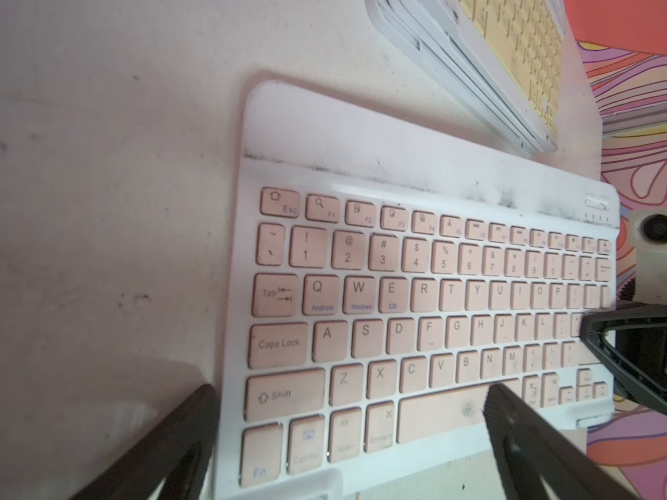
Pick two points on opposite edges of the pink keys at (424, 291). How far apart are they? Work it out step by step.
Physical span ≈ 1.4 cm
Edges: (424, 279), (424, 311)
Span in pixels = 311 - 279 = 32 px
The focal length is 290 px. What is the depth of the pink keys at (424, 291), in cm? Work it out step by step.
Depth = focal length · physical span / span in pixels = 290 · 1.4 / 32 = 12.7 cm
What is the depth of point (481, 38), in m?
0.170
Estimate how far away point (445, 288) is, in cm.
13.8
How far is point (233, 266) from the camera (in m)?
0.096
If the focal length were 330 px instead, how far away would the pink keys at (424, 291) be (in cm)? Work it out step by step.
Depth = focal length · physical span / span in pixels = 330 · 1.4 / 32 = 14.4 cm
